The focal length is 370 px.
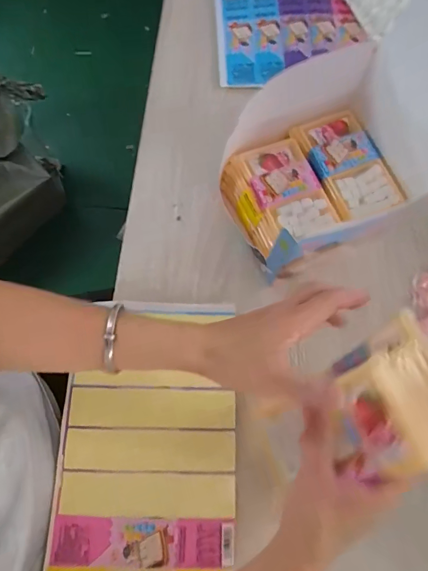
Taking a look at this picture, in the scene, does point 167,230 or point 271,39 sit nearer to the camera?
point 167,230

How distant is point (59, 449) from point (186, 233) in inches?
10.61

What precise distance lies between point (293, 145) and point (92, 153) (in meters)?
1.23

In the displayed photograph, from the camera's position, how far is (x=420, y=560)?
14.28 inches

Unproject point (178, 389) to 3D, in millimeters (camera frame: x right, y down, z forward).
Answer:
(-37, 108, 386)

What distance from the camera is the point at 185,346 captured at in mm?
286

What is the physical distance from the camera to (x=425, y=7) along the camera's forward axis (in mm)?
371

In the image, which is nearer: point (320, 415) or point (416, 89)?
point (320, 415)

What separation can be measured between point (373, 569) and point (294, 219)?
1.168ft

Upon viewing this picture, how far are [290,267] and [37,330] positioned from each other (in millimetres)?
239

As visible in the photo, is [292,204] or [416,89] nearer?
[292,204]

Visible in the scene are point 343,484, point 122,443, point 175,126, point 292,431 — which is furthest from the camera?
point 175,126

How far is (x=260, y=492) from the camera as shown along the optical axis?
34.9cm

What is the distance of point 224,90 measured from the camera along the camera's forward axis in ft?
1.71

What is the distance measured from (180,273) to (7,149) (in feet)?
2.73

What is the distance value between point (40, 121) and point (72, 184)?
1.229 ft

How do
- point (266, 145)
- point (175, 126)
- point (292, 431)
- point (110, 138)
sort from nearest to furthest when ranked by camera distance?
point (292, 431) < point (266, 145) < point (175, 126) < point (110, 138)

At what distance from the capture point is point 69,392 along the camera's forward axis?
0.38m

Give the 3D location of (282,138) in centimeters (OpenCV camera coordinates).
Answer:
(7.6, -16.4, 41.2)

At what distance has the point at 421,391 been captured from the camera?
260 millimetres

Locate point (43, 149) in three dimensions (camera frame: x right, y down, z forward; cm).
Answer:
(-57.5, -45.8, 125.3)

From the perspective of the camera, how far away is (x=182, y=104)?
52.4 centimetres

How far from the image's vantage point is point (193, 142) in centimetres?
50.3
